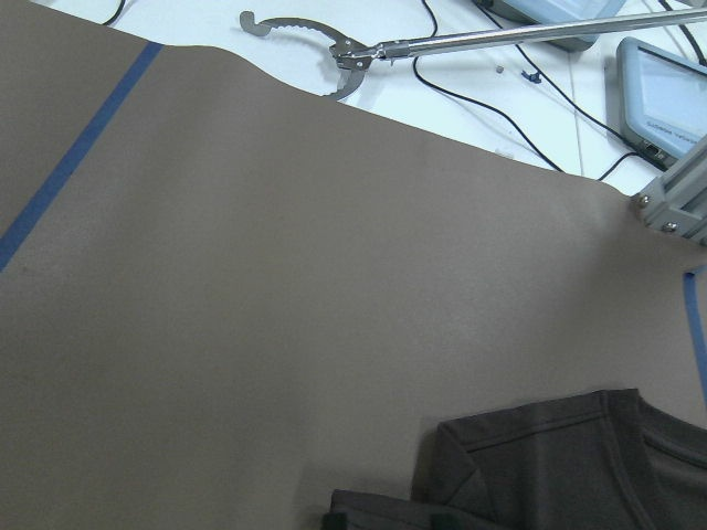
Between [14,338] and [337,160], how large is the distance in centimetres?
20.6

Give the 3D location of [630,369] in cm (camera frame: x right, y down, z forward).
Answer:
(16.5, 6.1, 30.7)

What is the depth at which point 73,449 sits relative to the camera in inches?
8.31

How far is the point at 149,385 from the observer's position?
0.23 meters

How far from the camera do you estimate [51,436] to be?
21.2 centimetres

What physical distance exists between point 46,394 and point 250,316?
95 mm

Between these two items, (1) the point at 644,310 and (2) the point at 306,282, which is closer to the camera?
(2) the point at 306,282

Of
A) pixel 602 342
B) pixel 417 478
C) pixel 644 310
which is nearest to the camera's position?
pixel 417 478

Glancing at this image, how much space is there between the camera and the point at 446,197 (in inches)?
13.63

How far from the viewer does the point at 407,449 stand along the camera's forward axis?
0.25 metres

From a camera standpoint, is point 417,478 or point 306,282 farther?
point 306,282

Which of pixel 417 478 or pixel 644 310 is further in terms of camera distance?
pixel 644 310

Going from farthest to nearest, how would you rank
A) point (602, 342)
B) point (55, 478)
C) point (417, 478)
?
1. point (602, 342)
2. point (417, 478)
3. point (55, 478)

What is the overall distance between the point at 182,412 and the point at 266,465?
0.04 m

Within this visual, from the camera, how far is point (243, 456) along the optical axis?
0.23 metres

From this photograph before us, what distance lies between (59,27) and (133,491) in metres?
0.30

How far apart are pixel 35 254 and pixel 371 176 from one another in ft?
0.65

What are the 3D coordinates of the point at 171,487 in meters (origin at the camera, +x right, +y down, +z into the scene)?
(-0.076, 0.091, 0.213)

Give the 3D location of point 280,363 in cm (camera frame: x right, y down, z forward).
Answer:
(-3.7, 4.7, 25.4)

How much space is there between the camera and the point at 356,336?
27.3 centimetres

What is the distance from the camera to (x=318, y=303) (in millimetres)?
278

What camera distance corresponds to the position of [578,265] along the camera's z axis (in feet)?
1.12

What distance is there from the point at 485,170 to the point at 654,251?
0.440 ft
